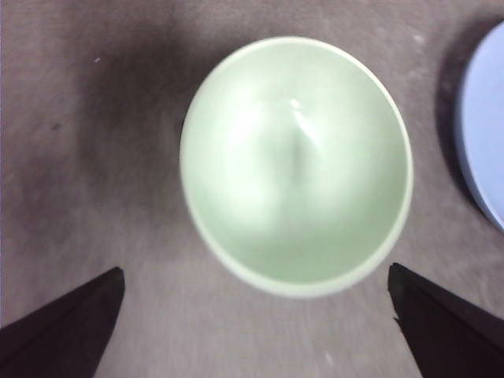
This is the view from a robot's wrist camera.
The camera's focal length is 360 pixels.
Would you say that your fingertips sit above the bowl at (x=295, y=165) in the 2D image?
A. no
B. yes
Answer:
A
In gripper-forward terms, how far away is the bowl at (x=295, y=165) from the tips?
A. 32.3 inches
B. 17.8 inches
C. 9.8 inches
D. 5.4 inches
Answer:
D
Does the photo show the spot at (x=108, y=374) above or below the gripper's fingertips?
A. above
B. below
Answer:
B
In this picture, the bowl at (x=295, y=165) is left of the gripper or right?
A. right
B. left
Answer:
A
